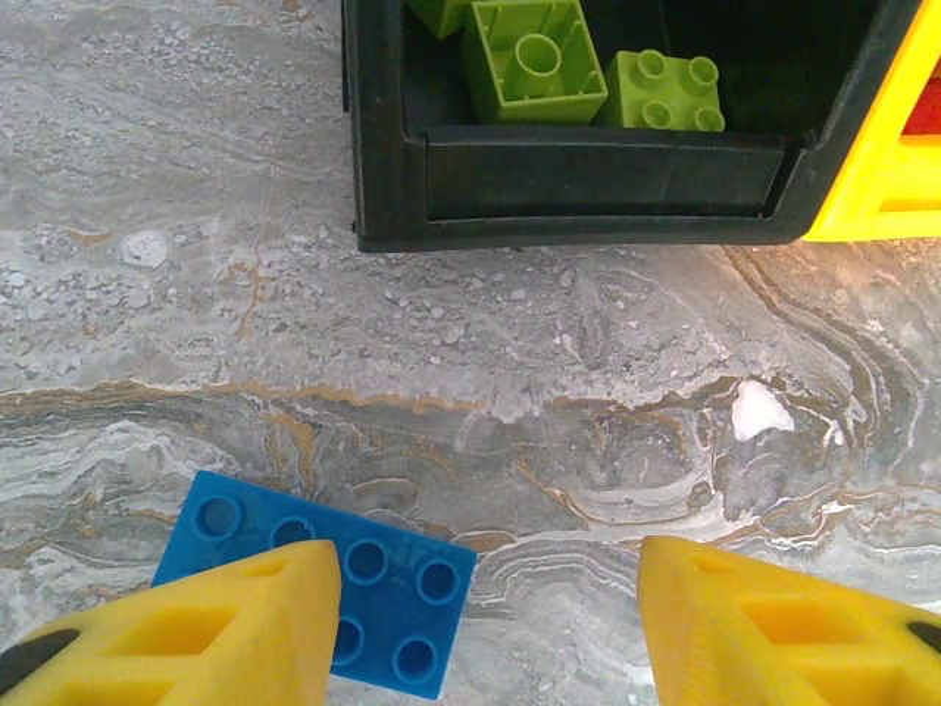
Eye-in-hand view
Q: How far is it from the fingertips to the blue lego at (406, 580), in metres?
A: 0.038 metres
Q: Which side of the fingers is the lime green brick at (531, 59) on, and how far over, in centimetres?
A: Right 1.3 centimetres
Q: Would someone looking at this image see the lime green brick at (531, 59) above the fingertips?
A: Yes
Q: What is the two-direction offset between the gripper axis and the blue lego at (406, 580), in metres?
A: Left 0.017 metres and down 0.026 metres
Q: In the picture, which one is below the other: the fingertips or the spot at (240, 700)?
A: The spot at (240, 700)
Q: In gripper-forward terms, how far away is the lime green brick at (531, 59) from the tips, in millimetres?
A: 113 millimetres
